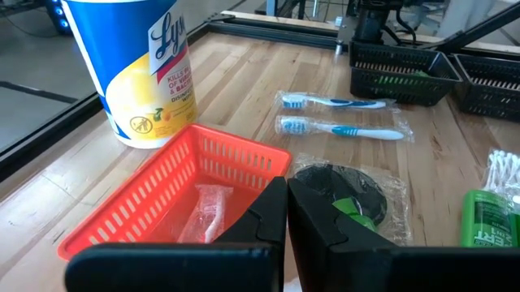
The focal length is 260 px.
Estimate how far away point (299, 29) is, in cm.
61.9
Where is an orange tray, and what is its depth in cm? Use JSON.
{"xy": [206, 156], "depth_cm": 27.6}
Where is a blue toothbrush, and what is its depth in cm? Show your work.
Position in the image: (293, 125)
Opposite edges: (278, 124), (403, 134)
Size in pixels = √((403 − 278)² + (134 − 124)²) = 125 px
Physical size ≈ 16.6 cm
Depth = focal length × physical size ÷ size in pixels = 260 × 16.6 ÷ 125 = 34.5 cm
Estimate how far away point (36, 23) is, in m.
3.25
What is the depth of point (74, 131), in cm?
33.7
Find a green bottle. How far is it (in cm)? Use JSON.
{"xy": [488, 219], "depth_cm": 23.0}
